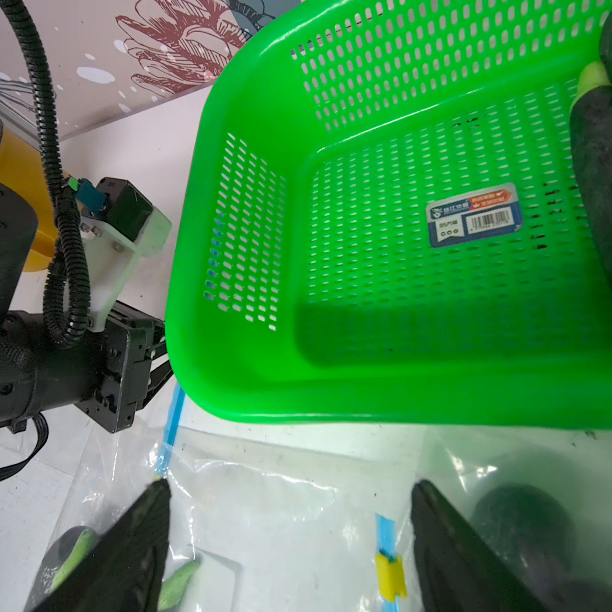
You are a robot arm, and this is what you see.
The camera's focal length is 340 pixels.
### Please tell me the depth of the green basket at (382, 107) as seen from the camera.
Options: 279 mm | 485 mm
279 mm

### Compute the lateral displacement of the green basket from the center of the fingertips.
Options: 72 mm to the right | 72 mm to the left
72 mm to the right

### What vertical correction in the tool frame aligns the tool tip with the green basket?
Options: 95 mm down | 95 mm up
95 mm up

